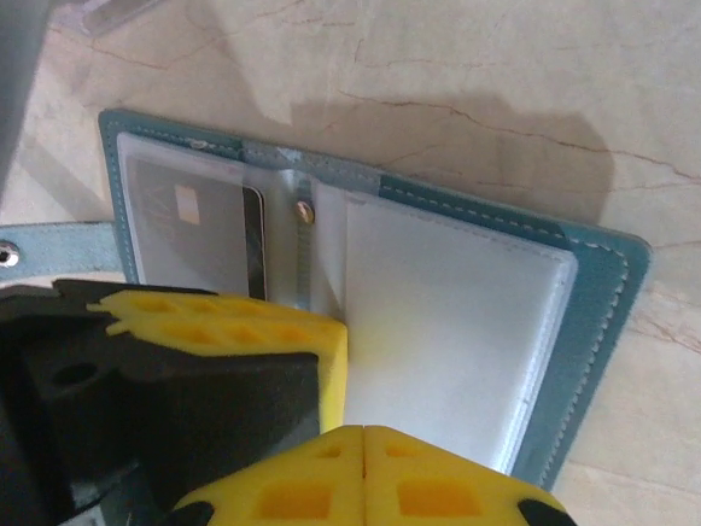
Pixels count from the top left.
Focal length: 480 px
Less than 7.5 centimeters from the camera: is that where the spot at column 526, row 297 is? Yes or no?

no

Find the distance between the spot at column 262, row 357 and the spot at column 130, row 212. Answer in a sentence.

It comes to 9.6 centimeters.

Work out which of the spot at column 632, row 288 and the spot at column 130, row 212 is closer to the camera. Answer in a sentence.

The nearer one is the spot at column 632, row 288.

